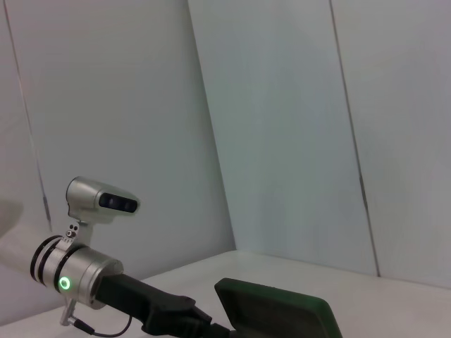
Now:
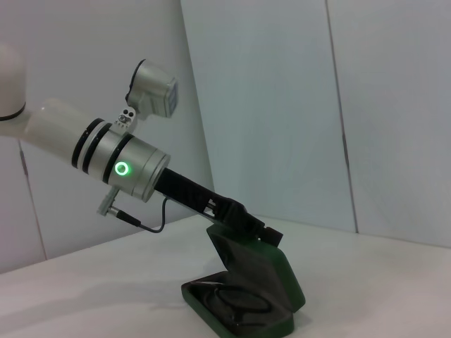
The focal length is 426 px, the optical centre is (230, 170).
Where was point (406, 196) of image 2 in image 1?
[428, 240]
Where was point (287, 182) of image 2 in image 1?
[306, 224]
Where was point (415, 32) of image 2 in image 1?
[428, 78]
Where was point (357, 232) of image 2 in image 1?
[379, 276]
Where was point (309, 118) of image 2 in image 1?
[326, 161]
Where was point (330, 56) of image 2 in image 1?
[344, 101]
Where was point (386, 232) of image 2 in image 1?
[409, 276]
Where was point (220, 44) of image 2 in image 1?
[236, 90]
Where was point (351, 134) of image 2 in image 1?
[368, 177]
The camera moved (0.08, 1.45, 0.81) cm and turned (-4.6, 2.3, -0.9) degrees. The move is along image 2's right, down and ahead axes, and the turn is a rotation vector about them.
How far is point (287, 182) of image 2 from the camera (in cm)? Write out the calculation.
Match in image 1: (306, 224)
Lens distortion: small
With the camera's turn undone = (306, 224) rotated by (4.6, -2.3, 0.9) degrees = (287, 190)
Disparity in y = 190 - 182 = 8 px, too small to triangulate
Estimated depth ≈ 75.2 cm
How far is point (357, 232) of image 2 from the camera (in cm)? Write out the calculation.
Match in image 1: (379, 276)
Lens distortion: small
With the camera's turn undone = (379, 276) rotated by (4.6, -2.3, 0.9) degrees = (356, 241)
Disparity in y = 241 - 232 = 9 px, too small to triangulate
Estimated depth ≈ 65.7 cm
